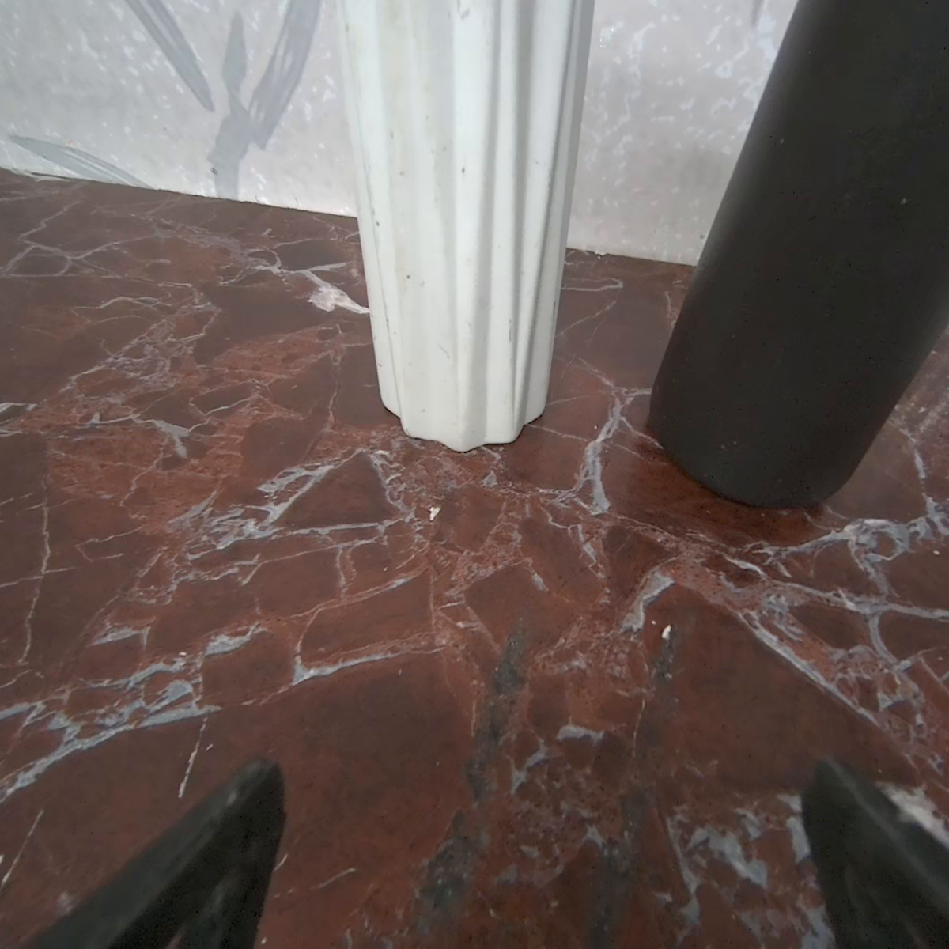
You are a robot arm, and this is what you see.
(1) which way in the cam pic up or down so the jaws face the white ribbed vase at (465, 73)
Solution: up
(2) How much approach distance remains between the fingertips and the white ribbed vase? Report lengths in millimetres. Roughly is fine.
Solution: roughly 116 millimetres
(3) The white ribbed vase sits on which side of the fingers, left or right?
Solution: left
